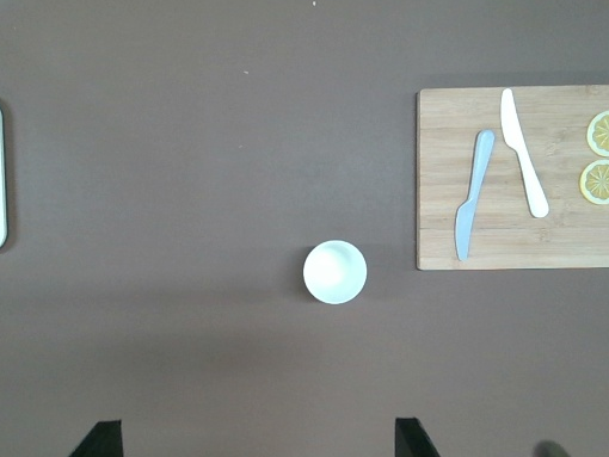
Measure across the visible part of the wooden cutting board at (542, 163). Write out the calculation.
True size ≈ 23.6 cm
Edges: (541, 87), (544, 267)
Size in pixels = √((544 - 541)² + (267 - 87)²) = 180 px
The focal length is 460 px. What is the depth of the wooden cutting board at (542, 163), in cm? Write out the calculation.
Distance from the camera = focal length · true size / size in pixels = 460 · 23.6 / 180 = 60.3 cm
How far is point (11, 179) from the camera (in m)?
0.638
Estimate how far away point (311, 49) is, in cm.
61.2
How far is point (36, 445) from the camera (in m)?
0.666
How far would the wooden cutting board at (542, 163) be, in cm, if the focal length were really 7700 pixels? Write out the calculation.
Distance from the camera = focal length · true size / size in pixels = 7700 · 23.6 / 180 = 1009.6 cm
